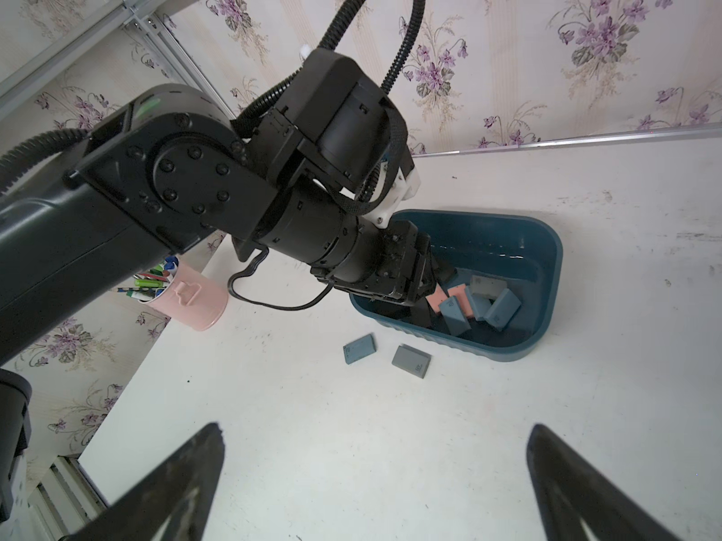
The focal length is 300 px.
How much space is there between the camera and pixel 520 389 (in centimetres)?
32.7

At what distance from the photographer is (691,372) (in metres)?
0.28

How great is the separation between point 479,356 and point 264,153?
315 mm

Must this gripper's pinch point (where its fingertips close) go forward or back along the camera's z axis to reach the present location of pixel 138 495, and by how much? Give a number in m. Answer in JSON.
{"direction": "back", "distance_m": 0.027}

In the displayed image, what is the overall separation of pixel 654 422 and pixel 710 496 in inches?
2.10

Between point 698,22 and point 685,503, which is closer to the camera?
point 685,503

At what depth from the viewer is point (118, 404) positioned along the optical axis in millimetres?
601

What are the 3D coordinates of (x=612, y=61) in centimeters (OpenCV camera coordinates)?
(34.4, -26.6, 40.2)

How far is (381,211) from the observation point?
26.8 centimetres

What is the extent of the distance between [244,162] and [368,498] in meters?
0.34

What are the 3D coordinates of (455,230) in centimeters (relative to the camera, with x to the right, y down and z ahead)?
(13.4, -5.3, 42.4)

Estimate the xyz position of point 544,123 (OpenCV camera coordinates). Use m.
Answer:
(0.307, -0.228, 0.495)

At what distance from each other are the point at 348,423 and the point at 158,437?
1.155 ft

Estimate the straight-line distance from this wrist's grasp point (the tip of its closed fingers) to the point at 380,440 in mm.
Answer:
302

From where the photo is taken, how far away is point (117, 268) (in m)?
0.16

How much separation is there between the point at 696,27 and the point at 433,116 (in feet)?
1.12

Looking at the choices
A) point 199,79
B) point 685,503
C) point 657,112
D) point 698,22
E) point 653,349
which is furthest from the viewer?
point 199,79

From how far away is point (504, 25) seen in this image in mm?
420

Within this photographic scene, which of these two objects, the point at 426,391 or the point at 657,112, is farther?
the point at 657,112

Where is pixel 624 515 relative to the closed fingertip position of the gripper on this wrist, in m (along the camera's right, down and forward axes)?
(0.050, -0.004, -0.036)

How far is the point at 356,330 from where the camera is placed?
0.46 metres

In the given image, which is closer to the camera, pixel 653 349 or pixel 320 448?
pixel 653 349

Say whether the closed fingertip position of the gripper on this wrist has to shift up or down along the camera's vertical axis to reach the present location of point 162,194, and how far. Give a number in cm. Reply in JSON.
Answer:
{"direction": "up", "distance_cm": 8.4}

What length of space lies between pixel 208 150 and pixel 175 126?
1.6cm

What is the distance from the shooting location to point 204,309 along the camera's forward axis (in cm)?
57.9

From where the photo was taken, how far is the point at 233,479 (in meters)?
0.42

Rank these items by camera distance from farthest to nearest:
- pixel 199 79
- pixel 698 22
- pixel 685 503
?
1. pixel 199 79
2. pixel 698 22
3. pixel 685 503
